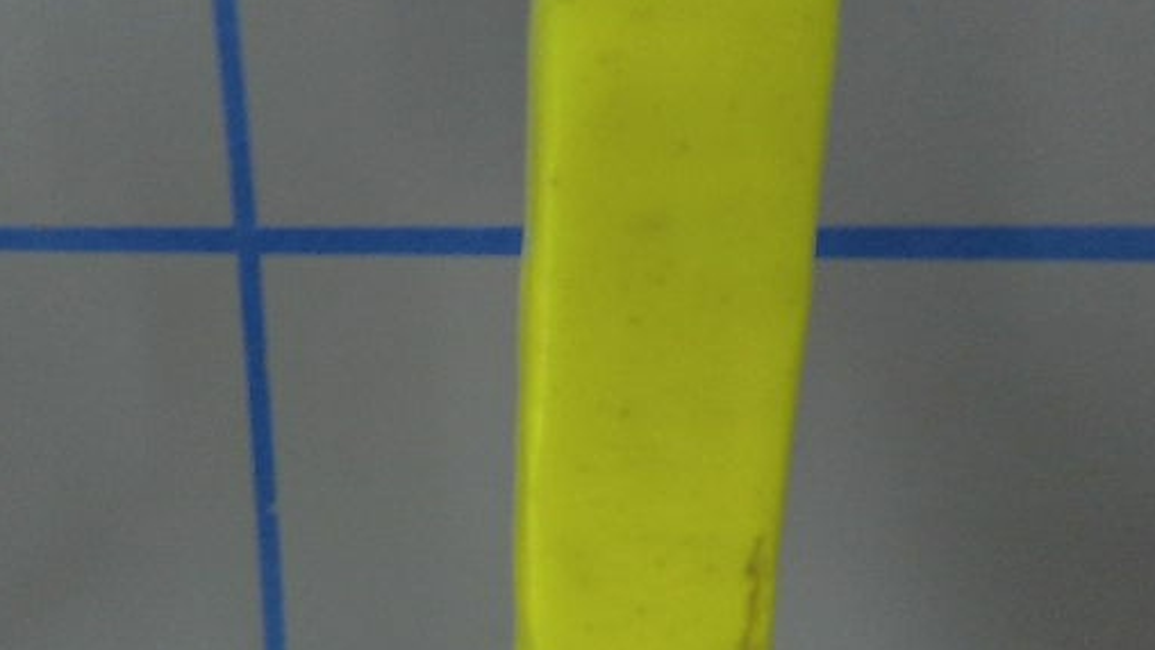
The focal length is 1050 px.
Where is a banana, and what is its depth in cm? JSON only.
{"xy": [680, 21], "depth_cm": 10.4}
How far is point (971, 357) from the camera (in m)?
0.313
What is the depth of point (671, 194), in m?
0.106
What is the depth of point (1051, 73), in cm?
29.2
